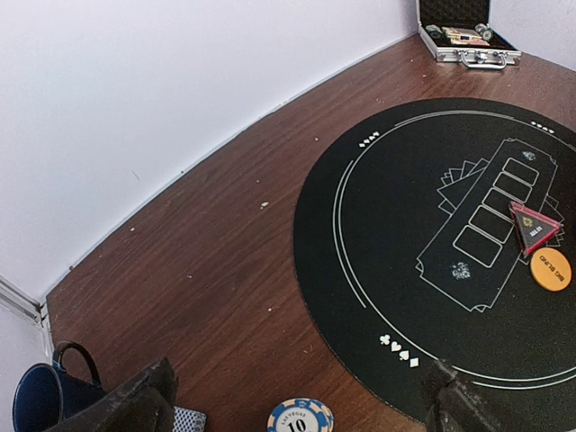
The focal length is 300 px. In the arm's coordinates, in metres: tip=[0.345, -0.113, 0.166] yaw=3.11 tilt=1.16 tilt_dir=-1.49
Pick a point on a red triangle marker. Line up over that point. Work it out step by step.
Red triangle marker: pixel (536, 229)
Where the gripper would land: (346, 417)
Error right in the image ≈ 0.221 m
Error up in the image ≈ 0.146 m
Image right, in the arm's axes = (cos(yaw), sin(yaw)) = (cos(3.11), sin(3.11)) = (-1.000, 0.032)
Image up, in the arm's axes = (-sin(yaw), cos(yaw)) = (-0.032, -1.000)
Move = error right × image right + error up × image up = 0.221 × (-1.000, 0.032) + 0.146 × (-0.032, -1.000) = (-0.226, -0.139) m
New position = tip + move = (0.345, -0.113) + (-0.226, -0.139) = (0.119, -0.252) m
Distance to move = √((-0.226)² + (-0.139)²) = 0.265 m
Already lined up (within 0.02 m)? 0.265 ≥ 0.02, so no
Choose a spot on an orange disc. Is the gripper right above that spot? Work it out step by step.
Orange disc: pixel (551, 269)
Where the gripper would land: (346, 417)
Error right in the image ≈ 0.217 m
Error up in the image ≈ 0.097 m
Image right, in the arm's axes = (cos(yaw), sin(yaw)) = (cos(3.11), sin(3.11)) = (-1.000, 0.032)
Image up, in the arm's axes = (-sin(yaw), cos(yaw)) = (-0.032, -1.000)
Move = error right × image right + error up × image up = 0.217 × (-1.000, 0.032) + 0.097 × (-0.032, -1.000) = (-0.220, -0.090) m
New position = tip + move = (0.345, -0.113) + (-0.220, -0.090) = (0.125, -0.203) m
Distance to move = √((-0.220)² + (-0.090)²) = 0.238 m
Lined up (within 0.02 m)? 0.238 ≥ 0.02, so no
